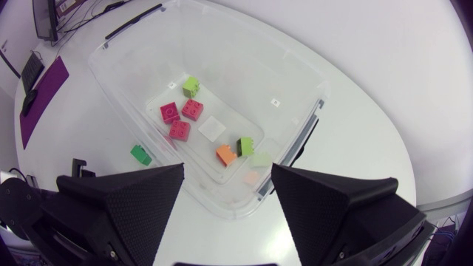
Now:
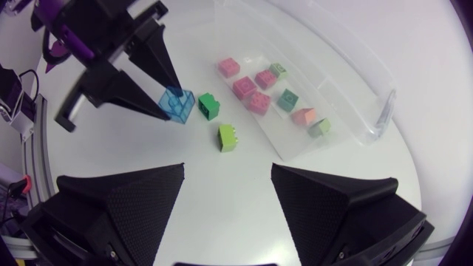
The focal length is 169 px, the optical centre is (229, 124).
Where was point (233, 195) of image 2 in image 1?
[183, 223]
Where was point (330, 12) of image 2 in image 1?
out of view
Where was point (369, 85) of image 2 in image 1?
[323, 55]
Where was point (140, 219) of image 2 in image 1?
on the gripper
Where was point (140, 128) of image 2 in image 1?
hidden
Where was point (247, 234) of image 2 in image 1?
[205, 250]
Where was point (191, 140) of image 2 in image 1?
hidden
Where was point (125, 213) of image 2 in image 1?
on the gripper
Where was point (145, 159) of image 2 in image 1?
hidden
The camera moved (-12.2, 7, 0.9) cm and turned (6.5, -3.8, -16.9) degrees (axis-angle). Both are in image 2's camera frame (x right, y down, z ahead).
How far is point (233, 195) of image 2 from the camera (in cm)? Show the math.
Match in image 1: (183, 223)
Lens distortion: too large to triangulate
Depth by eye ≈ 22.9 cm
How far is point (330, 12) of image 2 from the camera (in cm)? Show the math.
Match in image 1: out of view, so can't triangulate
Depth by eye ≈ 41.6 cm
